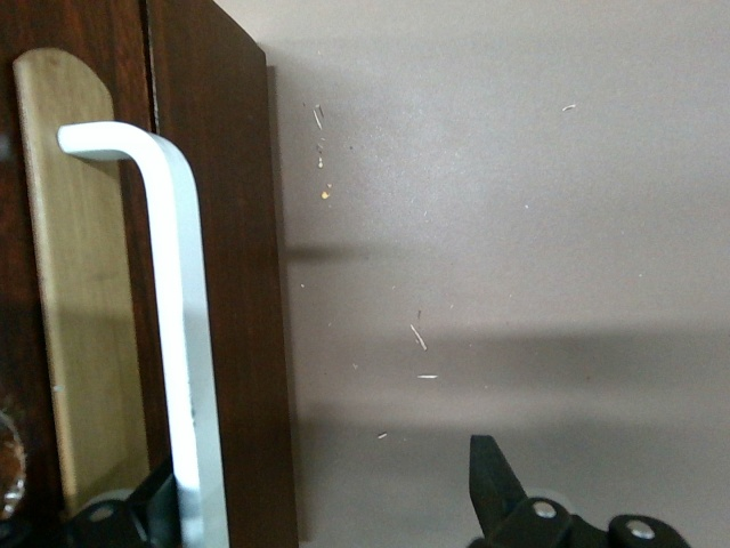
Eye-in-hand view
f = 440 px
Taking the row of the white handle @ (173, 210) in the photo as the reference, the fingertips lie below it.
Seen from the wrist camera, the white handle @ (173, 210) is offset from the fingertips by 41 mm to the left.
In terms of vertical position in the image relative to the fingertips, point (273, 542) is further down.
